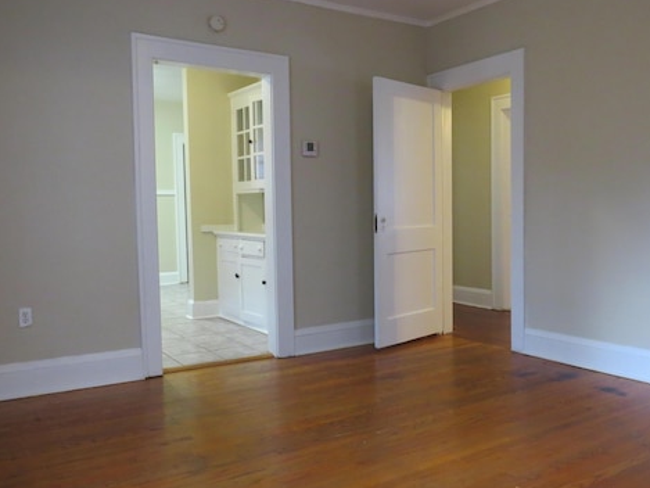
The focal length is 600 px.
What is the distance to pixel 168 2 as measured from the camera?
3844 mm

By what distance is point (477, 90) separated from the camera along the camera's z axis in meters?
6.06

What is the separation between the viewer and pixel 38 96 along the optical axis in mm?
3529

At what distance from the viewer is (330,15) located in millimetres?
4448

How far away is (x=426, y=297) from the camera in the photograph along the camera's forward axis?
185 inches

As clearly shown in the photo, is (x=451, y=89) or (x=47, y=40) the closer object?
(x=47, y=40)

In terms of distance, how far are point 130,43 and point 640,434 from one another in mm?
3518

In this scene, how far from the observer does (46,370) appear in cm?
357

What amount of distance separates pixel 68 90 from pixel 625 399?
3.57 meters

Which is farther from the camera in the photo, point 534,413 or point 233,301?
point 233,301

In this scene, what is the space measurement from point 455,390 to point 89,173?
249 cm

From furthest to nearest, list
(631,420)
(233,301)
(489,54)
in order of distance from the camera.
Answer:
(233,301)
(489,54)
(631,420)

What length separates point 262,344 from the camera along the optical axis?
187 inches

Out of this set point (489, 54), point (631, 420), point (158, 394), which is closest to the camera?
point (631, 420)

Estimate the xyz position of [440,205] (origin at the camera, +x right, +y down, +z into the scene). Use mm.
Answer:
(928, -306, 4741)

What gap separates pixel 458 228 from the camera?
6.38 metres

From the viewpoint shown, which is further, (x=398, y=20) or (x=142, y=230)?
(x=398, y=20)

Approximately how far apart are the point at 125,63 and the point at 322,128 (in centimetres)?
140

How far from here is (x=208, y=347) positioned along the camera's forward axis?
468cm

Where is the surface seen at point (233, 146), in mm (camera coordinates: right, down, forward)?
(-908, -980, 6086)

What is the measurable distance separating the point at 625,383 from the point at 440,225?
189cm

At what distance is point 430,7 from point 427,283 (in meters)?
2.11

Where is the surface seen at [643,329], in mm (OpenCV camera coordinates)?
(1869, 500, 3362)
